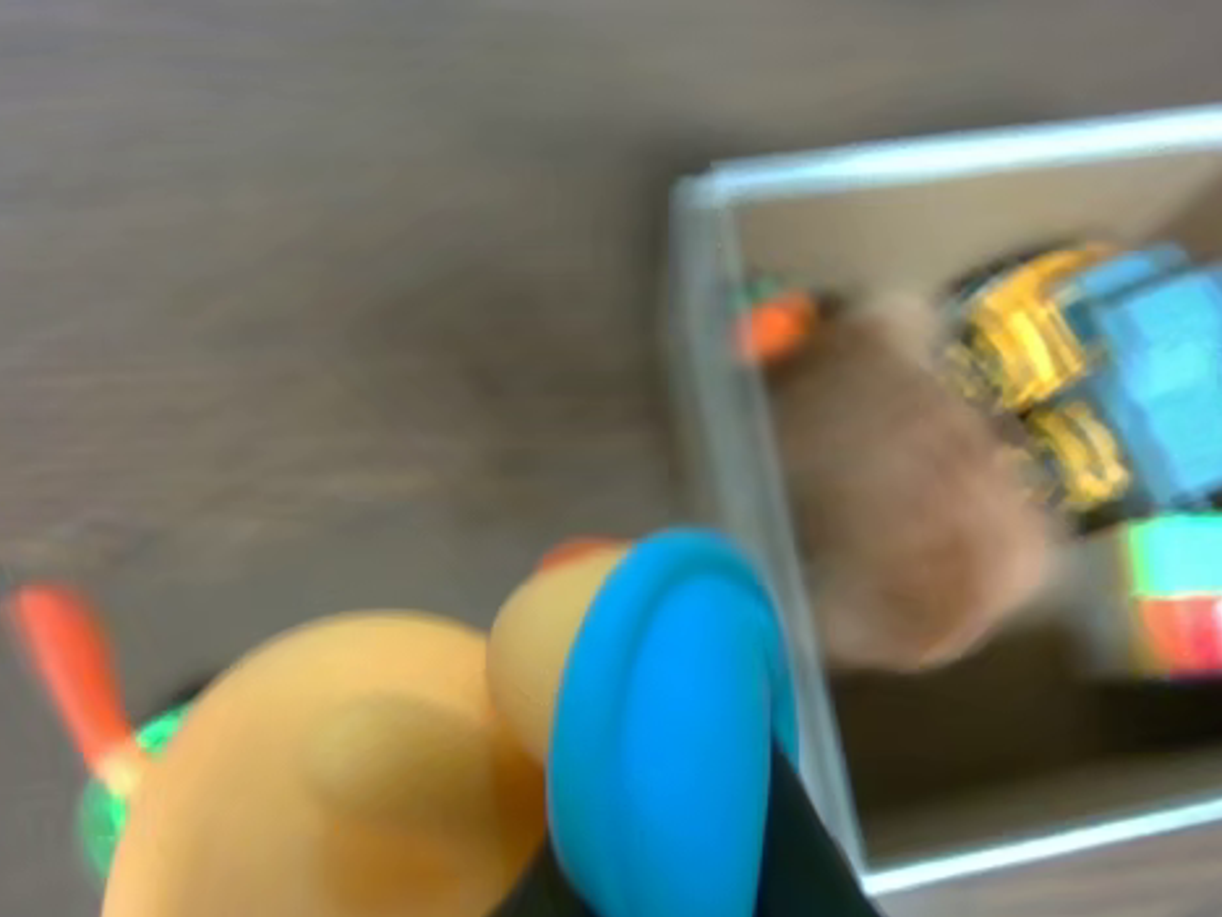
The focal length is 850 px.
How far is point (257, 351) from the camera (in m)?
0.312
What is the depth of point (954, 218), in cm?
27.2
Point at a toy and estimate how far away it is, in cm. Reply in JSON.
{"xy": [1218, 610], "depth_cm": 26.2}
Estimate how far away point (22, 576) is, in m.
0.287
